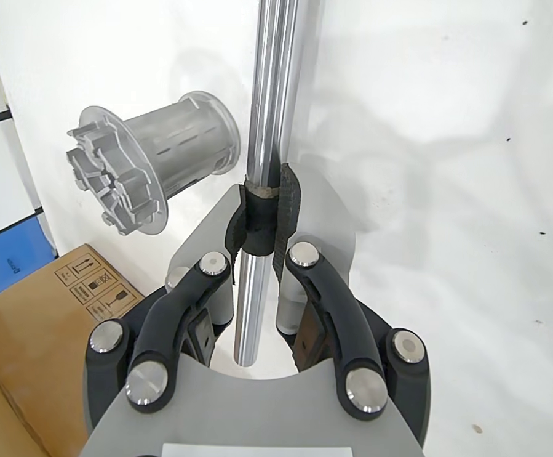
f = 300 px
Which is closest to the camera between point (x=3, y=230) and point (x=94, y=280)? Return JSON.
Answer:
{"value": "point (x=94, y=280)"}
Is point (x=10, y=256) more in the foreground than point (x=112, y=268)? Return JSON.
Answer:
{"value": false}
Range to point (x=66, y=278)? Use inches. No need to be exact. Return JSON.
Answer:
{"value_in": 14}
